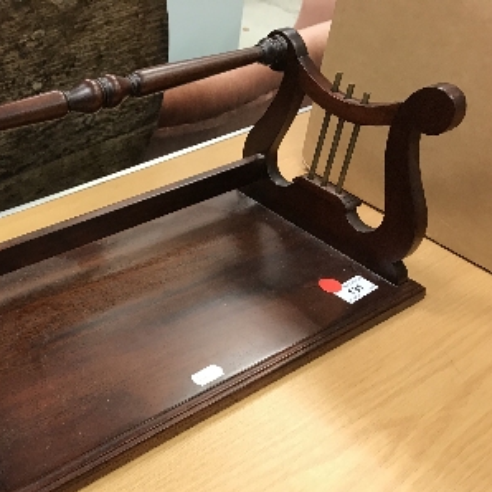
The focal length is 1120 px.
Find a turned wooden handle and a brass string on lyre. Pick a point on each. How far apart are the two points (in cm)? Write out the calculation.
Turned wooden handle: at (61, 103), depth ≈ 76.9 cm
Brass string on lyre: at (335, 141), depth ≈ 87.3 cm
Offset across the image ≈ 21.0 cm
Depth offset = 87.3 - 76.9 = 10.4 cm
Total distance = √(offset across the image² + depth offset²) = √(21.0² + 10.4²) = 23.4 cm
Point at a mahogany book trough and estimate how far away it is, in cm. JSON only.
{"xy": [126, 293], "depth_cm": 86.2}
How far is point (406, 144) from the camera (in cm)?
81.3
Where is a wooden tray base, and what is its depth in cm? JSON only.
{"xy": [129, 345], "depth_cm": 81.4}
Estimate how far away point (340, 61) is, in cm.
94.5
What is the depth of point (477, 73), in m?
0.84
